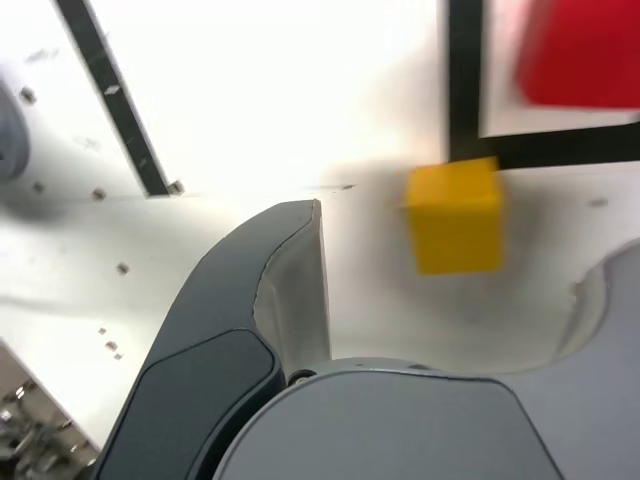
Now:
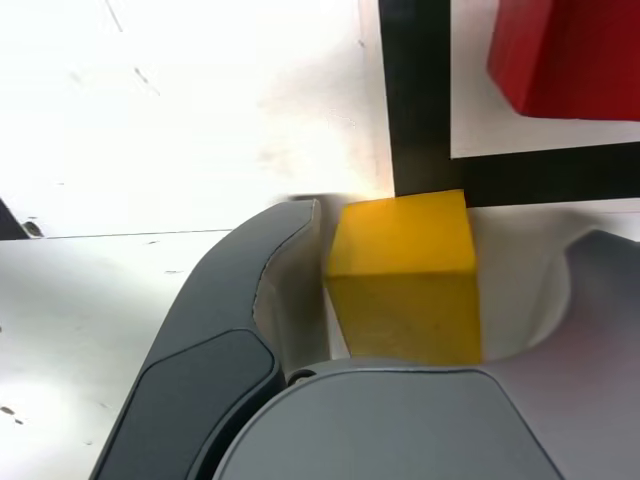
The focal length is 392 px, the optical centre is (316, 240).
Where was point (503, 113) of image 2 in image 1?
[527, 105]
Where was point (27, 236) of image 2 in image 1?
[168, 194]
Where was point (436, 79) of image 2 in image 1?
[483, 83]
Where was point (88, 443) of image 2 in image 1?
hidden
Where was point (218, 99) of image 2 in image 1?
[333, 94]
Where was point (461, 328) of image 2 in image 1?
[496, 245]
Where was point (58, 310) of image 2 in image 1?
[177, 255]
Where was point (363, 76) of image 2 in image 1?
[435, 80]
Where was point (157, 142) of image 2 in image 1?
[284, 123]
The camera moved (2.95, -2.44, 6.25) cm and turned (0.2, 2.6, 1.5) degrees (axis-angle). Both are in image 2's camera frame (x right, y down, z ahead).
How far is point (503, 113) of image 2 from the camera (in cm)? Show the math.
Match in image 1: (527, 105)
Lens distortion: small
Without the rotation = (527, 105) rotated by (-0.2, -2.6, -1.5) degrees = (501, 104)
Disparity in y = 104 - 113 = -9 px, too small to triangulate
Depth ≈ 11.1 cm
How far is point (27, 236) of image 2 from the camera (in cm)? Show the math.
Match in image 1: (168, 194)
Lens distortion: small
Without the rotation = (168, 194) rotated by (-0.2, -2.6, -1.5) degrees = (146, 199)
Disparity in x = 146 - 27 = 119 px
Pixels from centre = 146 - 316 = -170 px
Depth = (focal length × move right - pixels from centre × move ahead) / disparity = (392 × 2.95 - (-170) × 6.25) / 119 = (1156.4 - (-1062.5)) / 119 = 2218.9 / 119 = 18.6 cm
